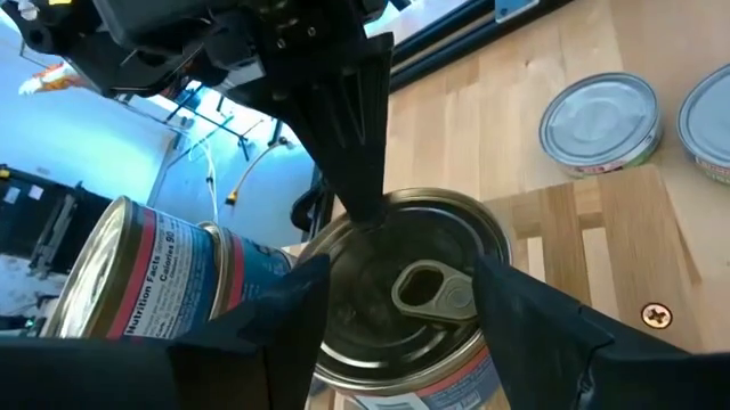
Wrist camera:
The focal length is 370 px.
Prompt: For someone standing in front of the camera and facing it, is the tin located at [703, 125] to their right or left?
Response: Left.

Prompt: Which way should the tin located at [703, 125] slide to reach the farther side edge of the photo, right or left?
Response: Left.

